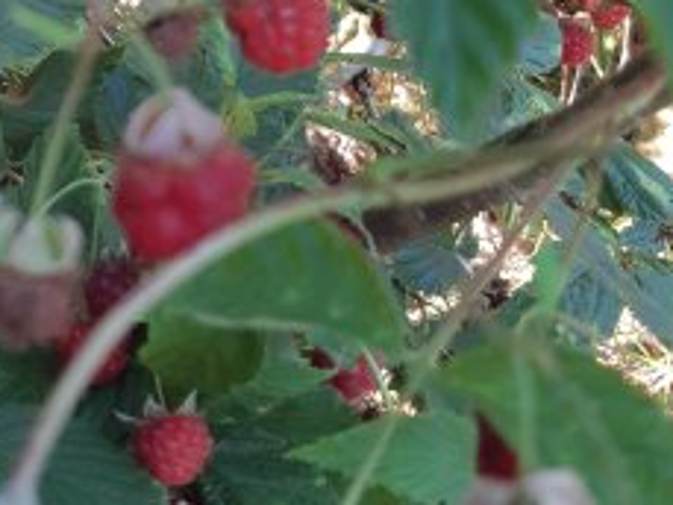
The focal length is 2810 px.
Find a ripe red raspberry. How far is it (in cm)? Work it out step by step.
Position in the image: (177, 177)
Opposite edges: (166, 256), (189, 95)
Span in the image = sqrt((189 - 166)^2 + (256 - 95)^2) = 163 px
Real span ≈ 2.2 cm
Distance from the camera = focal length * real span / span in the image = 2810 * 2.2 / 163 = 37.9 cm
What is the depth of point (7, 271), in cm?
40.2
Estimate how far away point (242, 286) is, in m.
0.406
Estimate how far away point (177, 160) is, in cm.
38.4
